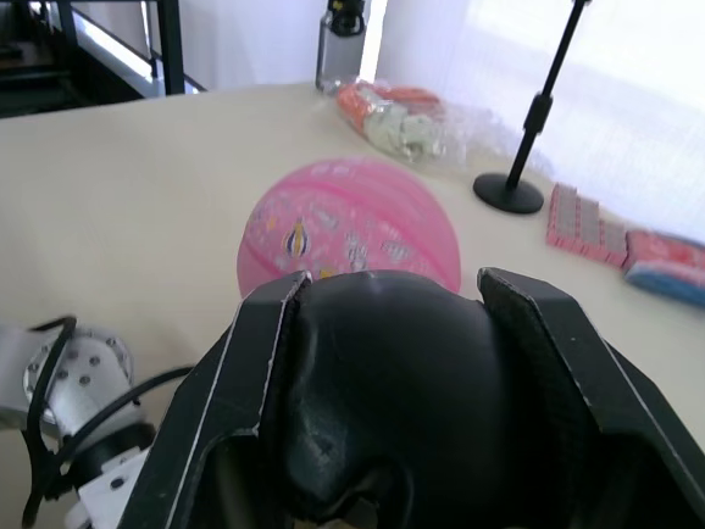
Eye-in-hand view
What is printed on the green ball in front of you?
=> The ball is pink, not green; it has a hot-air balloon and other small pictures on it.
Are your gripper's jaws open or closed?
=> Open, with the jaws apart.
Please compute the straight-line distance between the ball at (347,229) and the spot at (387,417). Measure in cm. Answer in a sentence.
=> The estimated distance from the spot at (387,417) to the ball at (347,229) is 24.9 centimeters.
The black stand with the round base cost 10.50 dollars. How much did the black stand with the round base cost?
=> 10.50 dollars
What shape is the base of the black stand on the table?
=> The base of the black stand is round and flat, like a disc.
